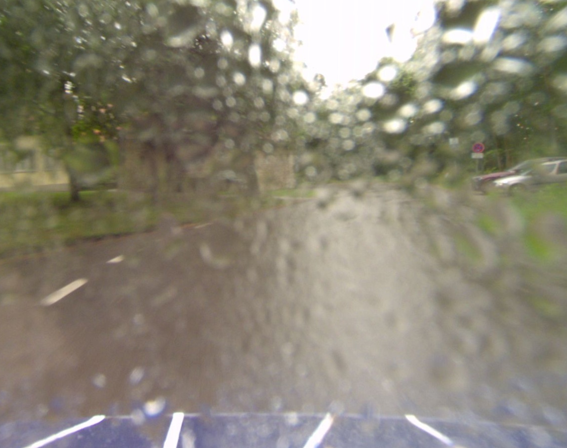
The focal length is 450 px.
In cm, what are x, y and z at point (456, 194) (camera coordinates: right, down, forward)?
(1024, -198, 3156)

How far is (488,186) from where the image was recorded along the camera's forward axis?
87.8ft

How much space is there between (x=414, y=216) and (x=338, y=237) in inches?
257

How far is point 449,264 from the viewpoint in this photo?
31.5ft

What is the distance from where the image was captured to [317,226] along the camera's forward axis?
624 inches

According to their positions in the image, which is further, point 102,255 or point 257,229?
point 257,229

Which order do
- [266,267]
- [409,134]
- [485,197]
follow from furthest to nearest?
1. [409,134]
2. [485,197]
3. [266,267]

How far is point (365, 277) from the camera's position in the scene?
8284mm

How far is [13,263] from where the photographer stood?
9249 mm

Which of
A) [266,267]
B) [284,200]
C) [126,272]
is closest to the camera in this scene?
[126,272]

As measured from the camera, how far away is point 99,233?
12105 mm

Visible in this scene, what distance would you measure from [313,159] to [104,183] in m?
56.4

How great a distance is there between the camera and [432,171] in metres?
58.5

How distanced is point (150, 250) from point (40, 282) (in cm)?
347

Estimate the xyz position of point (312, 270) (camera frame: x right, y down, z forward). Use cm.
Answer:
(41, 84, 875)

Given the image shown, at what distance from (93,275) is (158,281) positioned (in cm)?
147

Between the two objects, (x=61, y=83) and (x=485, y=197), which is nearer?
(x=61, y=83)

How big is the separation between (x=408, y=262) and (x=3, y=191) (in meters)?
26.5

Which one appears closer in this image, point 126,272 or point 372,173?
point 126,272

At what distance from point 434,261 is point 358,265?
4.83 ft

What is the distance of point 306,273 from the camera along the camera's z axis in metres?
8.47

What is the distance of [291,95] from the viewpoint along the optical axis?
77.4 feet

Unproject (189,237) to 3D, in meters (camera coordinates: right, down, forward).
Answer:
(-2.87, 0.42, 13.18)
